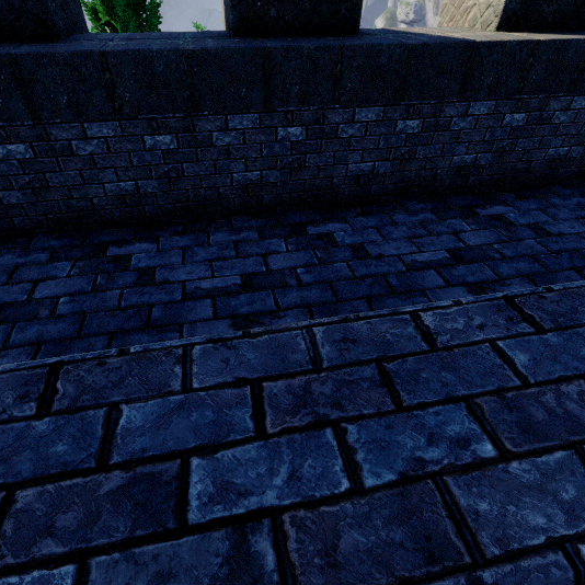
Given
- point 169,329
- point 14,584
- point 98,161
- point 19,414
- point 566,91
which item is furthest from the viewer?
point 566,91

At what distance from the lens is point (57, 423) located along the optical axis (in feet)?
3.67

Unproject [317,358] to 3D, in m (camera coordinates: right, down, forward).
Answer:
(0.09, 0.24, 1.34)

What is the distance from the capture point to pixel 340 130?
366cm

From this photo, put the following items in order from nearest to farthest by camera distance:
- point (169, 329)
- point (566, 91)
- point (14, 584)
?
point (14, 584) → point (169, 329) → point (566, 91)

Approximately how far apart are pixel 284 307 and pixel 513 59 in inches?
138

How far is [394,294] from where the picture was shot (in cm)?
315

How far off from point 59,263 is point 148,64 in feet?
6.66

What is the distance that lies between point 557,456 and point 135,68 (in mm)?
3682

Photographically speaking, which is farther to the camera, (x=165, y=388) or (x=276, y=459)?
(x=165, y=388)

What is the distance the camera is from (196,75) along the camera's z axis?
9.84 feet

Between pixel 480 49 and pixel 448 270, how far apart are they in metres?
2.23

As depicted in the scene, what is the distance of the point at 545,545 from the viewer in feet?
3.13

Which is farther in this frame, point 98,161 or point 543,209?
point 543,209

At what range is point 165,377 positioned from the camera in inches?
49.5

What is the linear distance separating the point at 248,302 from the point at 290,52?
2.30 meters

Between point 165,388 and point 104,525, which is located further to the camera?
point 165,388

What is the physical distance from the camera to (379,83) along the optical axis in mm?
3423

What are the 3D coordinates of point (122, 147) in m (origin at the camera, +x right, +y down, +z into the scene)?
(-1.67, -1.42, 3.26)

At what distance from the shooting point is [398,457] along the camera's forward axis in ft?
3.59

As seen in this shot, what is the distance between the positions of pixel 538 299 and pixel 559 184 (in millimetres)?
4390

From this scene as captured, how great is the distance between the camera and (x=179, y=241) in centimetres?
364

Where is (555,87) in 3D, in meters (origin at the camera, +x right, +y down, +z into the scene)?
(2.92, -2.29, 3.89)
